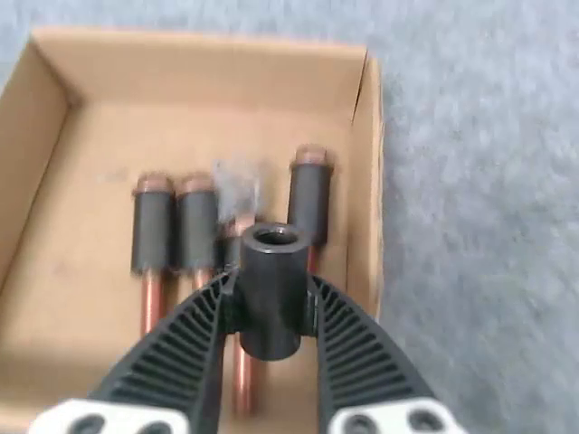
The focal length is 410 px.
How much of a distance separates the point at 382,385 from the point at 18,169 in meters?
0.18

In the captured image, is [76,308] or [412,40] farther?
[412,40]

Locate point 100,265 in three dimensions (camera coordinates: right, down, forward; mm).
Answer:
(-87, 21, 181)

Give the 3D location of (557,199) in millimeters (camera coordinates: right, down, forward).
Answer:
(123, -9, 194)

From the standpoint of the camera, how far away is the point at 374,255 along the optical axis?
143 millimetres

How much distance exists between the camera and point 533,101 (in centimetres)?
22.0

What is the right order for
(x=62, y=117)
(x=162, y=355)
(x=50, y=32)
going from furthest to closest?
(x=62, y=117), (x=50, y=32), (x=162, y=355)

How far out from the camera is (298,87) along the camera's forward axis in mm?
198

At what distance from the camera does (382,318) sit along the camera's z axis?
0.17 metres

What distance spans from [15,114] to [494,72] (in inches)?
9.48

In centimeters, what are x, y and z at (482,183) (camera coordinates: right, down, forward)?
(8.9, -1.7, 19.8)

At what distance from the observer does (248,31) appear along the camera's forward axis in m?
0.25

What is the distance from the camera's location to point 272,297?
0.11 m

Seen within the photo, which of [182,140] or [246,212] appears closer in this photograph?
[246,212]

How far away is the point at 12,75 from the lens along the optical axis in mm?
172

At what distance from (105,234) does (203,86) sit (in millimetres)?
85

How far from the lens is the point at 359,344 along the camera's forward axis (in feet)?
0.31

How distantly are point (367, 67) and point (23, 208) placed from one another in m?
0.17

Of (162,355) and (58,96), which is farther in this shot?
(58,96)

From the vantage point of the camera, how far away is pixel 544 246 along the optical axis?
0.18 m

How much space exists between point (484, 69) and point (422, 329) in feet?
0.51

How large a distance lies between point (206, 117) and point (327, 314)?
0.14 meters

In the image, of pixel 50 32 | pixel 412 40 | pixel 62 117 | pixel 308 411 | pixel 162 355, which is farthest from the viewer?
pixel 412 40
